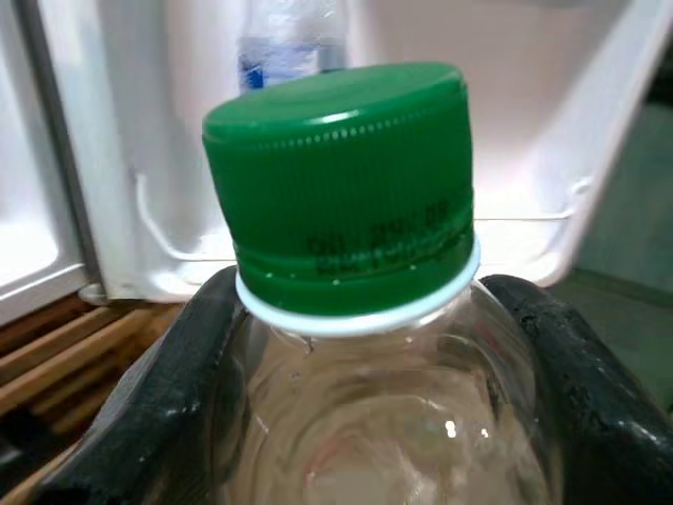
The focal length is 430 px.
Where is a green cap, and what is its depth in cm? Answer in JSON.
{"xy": [342, 168], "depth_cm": 5.3}
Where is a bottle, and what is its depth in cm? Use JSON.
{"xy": [292, 39], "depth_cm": 23.5}
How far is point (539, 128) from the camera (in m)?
0.279
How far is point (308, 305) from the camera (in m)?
0.061
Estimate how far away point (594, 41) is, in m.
0.251
